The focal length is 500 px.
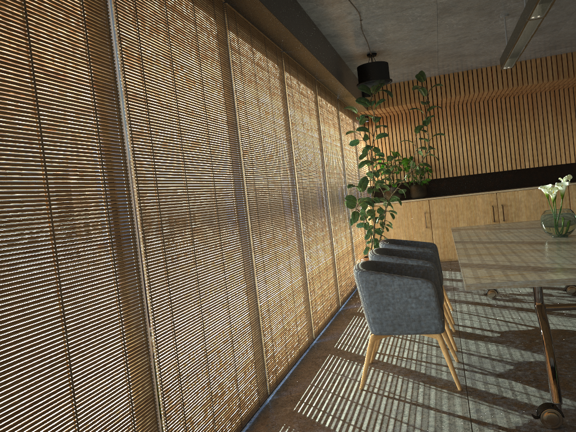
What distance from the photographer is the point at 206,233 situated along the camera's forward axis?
123 inches

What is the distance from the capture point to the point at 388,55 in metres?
7.38

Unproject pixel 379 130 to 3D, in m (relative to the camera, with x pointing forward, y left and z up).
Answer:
(10.59, -1.94, 1.81)

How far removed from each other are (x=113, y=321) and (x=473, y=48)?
706 centimetres

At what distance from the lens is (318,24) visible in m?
5.72

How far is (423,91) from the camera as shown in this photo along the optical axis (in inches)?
303

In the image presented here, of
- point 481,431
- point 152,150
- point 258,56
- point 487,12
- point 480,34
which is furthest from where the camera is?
point 480,34

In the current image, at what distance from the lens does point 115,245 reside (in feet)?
7.38

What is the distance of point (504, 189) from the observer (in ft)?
31.6

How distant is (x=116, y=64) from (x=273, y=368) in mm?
2617

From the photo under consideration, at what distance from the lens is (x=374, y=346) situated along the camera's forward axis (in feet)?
14.3

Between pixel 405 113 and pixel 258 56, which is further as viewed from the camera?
pixel 405 113

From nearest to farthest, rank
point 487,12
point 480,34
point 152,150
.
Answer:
point 152,150 < point 487,12 < point 480,34

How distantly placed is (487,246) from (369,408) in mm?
1831

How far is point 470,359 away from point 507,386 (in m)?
0.63

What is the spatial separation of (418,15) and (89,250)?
16.5ft

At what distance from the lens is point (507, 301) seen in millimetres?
6117

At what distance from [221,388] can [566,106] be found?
9.19m

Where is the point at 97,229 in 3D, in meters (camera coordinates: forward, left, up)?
(2.14, 0.82, -0.06)

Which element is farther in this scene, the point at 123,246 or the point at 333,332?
the point at 333,332

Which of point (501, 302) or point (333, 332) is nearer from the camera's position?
point (333, 332)

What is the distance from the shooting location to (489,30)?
6.71m

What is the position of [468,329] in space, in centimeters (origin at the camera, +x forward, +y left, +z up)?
(512, -185, -117)
